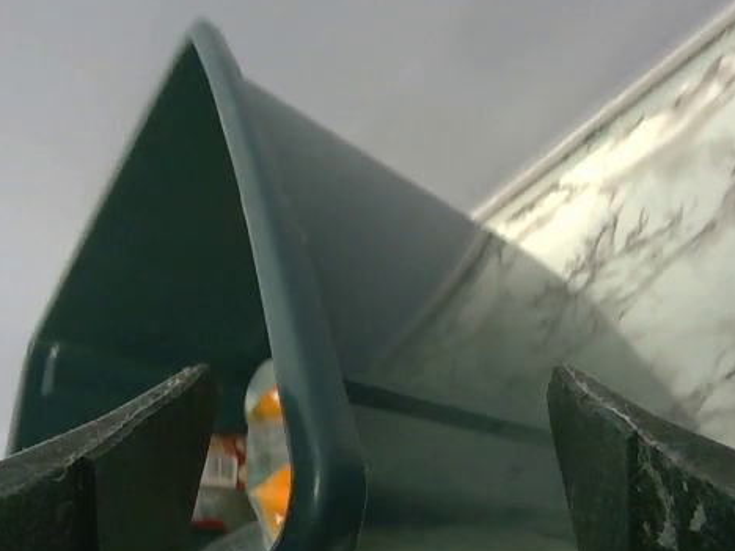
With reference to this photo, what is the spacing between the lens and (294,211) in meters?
0.21

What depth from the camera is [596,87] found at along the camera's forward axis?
539 millimetres

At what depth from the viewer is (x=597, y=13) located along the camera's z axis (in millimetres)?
484

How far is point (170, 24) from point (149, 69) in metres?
0.04

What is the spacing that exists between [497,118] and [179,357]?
1.122 ft

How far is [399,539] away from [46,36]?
45.9 centimetres

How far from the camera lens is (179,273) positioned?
0.43m

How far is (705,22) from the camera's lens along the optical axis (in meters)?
0.49

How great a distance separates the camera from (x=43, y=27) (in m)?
0.46

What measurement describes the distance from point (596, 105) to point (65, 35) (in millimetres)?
436

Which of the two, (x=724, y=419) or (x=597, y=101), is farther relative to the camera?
(x=597, y=101)

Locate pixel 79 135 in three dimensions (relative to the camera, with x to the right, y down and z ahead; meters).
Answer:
(-0.243, -0.118, 0.537)

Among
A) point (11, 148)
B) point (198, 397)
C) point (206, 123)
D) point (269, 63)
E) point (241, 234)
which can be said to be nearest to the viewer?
point (198, 397)

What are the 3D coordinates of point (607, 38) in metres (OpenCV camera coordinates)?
(0.198, -0.196, 0.502)

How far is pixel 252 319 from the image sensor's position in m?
0.47

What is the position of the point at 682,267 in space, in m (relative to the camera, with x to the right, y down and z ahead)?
(0.230, -0.006, 0.436)

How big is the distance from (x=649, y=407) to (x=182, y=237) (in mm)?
343

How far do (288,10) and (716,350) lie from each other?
15.30 inches

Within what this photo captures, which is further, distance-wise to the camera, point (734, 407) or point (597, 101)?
point (597, 101)

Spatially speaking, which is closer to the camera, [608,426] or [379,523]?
[608,426]

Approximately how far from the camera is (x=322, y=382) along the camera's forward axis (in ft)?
0.46

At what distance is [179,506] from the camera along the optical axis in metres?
0.13

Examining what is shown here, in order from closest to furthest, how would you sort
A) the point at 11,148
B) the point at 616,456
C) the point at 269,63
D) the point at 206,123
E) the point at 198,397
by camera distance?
the point at 616,456 < the point at 198,397 < the point at 206,123 < the point at 269,63 < the point at 11,148
